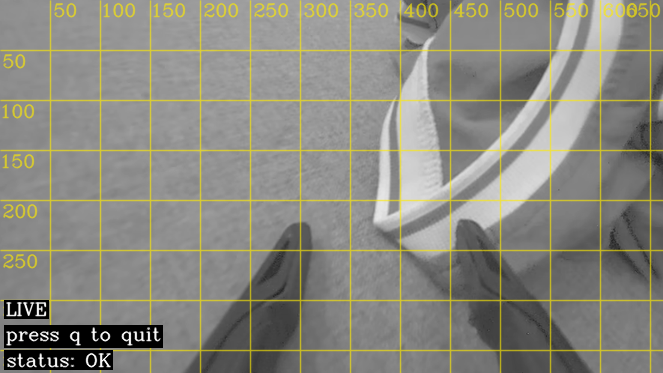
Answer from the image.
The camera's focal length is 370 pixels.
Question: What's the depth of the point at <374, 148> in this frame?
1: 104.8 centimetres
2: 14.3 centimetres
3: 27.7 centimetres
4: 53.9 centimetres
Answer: 2

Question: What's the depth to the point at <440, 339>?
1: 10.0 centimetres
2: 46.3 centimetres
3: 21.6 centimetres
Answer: 1

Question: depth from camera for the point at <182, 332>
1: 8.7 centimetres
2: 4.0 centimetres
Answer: 1

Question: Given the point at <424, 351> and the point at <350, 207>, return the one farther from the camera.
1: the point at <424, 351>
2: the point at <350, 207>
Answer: 2

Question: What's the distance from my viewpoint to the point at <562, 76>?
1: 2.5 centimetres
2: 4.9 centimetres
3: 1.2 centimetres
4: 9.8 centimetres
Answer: 4

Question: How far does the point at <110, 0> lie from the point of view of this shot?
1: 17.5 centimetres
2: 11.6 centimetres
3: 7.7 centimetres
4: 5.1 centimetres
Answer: 1

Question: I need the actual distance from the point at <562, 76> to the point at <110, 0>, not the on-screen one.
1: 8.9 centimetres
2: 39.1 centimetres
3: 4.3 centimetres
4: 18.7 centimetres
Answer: 4

